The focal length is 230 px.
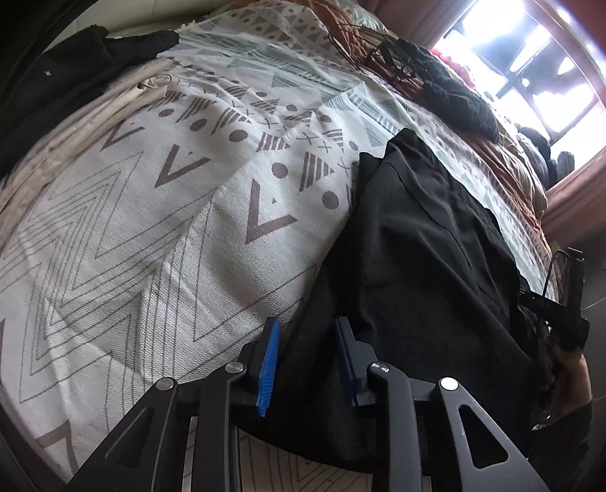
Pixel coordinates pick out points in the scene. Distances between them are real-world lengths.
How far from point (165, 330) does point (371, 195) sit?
0.157 meters

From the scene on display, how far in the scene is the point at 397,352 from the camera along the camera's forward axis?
0.417 feet

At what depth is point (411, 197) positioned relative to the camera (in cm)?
17.9

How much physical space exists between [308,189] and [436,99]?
0.684m

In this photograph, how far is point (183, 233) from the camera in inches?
4.58

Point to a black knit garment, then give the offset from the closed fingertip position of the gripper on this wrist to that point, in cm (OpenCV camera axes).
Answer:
(455, 98), offset (47.8, -55.4, 34.8)

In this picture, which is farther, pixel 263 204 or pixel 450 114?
pixel 450 114

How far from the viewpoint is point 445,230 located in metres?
0.175

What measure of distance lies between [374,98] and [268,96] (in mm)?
256

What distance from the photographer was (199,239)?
4.66 inches

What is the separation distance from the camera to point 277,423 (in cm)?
9.4

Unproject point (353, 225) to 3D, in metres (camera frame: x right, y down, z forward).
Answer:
(0.032, -0.025, 0.150)

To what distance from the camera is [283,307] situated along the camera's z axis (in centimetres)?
12.5

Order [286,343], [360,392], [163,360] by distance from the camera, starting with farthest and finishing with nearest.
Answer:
[286,343], [163,360], [360,392]

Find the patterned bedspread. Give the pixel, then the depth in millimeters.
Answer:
(152, 227), 114 millimeters

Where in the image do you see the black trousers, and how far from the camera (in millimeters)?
[416,245], 153 millimeters

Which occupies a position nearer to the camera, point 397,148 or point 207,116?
point 207,116

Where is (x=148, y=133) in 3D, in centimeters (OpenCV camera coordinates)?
(-12.9, -10.7, 13.9)

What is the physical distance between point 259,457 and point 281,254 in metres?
0.116

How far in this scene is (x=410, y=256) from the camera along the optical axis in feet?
0.500
